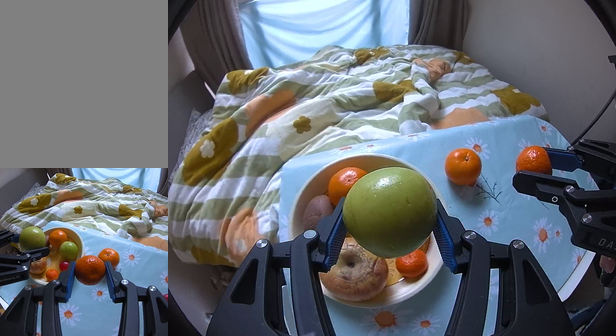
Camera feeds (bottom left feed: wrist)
To pick up the orange near (90, 270), how wide is it across in millimeters?
=> 35
distance camera the red fruit near (64, 265)
(Unit: millimeters)
=> 238
What's the camera's distance to the bowl near (79, 238) in millimeters?
=> 284
